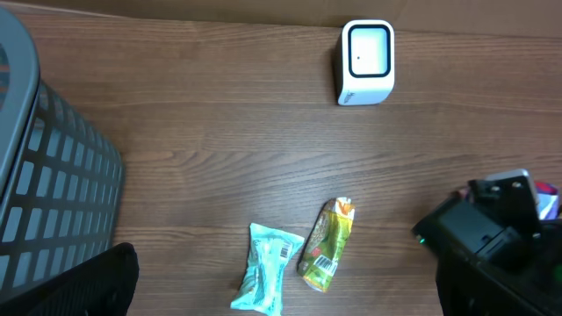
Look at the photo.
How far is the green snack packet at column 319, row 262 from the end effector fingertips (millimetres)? 335 mm
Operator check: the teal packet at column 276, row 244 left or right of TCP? left
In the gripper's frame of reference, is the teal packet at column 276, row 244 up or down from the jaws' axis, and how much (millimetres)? down: 234 mm
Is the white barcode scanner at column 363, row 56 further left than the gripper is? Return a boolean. false
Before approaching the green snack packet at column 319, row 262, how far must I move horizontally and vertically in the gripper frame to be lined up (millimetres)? right: 51 mm; down: 239 mm
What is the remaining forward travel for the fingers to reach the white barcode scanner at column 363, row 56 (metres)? 0.423 m
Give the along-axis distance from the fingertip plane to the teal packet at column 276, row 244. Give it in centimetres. 26.0 cm
